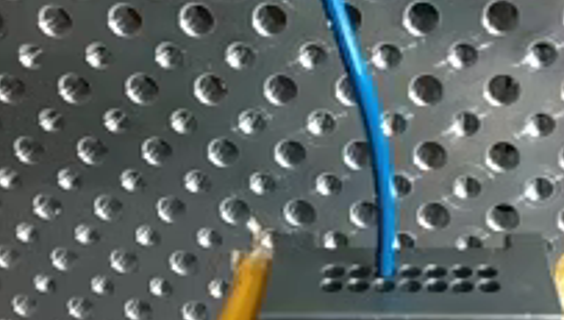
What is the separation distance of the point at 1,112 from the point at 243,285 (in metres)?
0.15

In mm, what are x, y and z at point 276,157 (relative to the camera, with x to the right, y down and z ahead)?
(-2, -1, 243)

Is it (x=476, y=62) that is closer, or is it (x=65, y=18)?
(x=476, y=62)

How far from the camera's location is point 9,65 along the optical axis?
9.82 inches

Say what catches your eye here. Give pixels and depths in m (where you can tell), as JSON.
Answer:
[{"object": "dark grey rectangular connector", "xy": [415, 296], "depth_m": 0.120}, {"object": "thin blue cable", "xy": [348, 45]}]

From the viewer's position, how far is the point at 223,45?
22.9cm

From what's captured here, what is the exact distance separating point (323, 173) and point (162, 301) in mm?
77

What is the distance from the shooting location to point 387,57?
0.22m

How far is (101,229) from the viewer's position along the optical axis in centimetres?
27.2

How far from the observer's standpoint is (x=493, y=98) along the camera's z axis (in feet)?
0.71

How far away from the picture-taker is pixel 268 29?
8.84 inches

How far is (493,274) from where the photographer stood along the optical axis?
0.409 feet

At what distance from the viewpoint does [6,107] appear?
10.12 inches

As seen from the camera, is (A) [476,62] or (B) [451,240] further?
(B) [451,240]

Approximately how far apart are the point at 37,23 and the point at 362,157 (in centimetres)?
9.6

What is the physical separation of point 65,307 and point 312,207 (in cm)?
10.0

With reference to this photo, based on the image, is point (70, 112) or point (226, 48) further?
point (70, 112)

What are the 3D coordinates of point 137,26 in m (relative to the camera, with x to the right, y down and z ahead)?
(-0.039, -0.036, 0.237)
